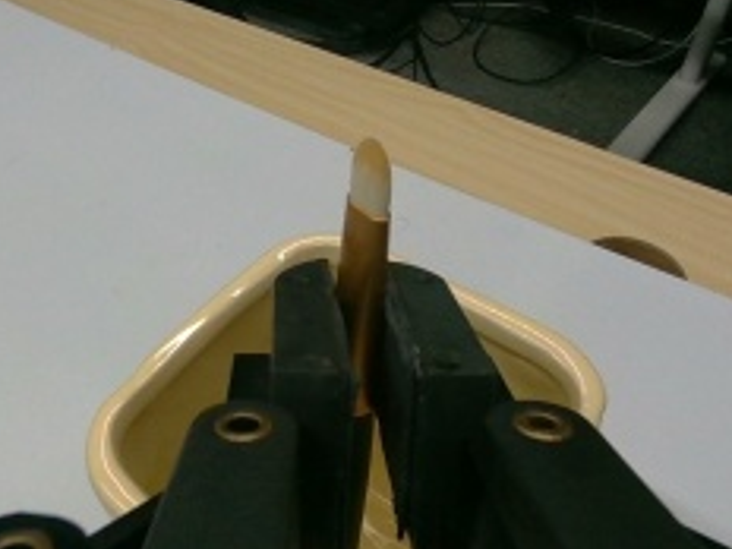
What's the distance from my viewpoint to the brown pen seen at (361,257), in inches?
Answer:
around 3.9 inches
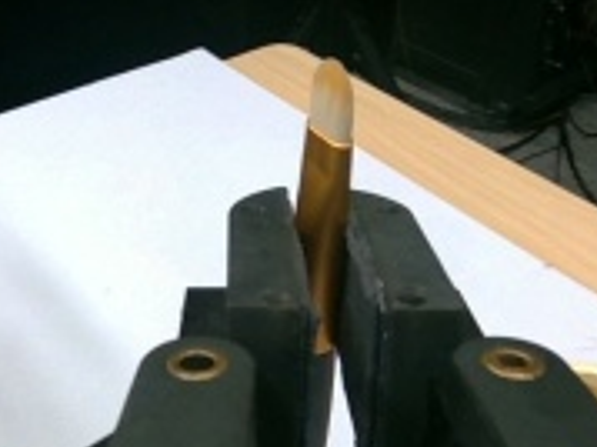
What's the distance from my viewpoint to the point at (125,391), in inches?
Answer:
around 15.0 inches
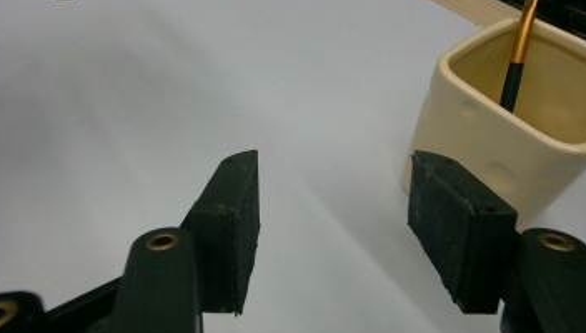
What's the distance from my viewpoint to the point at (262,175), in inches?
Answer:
around 10.8 inches
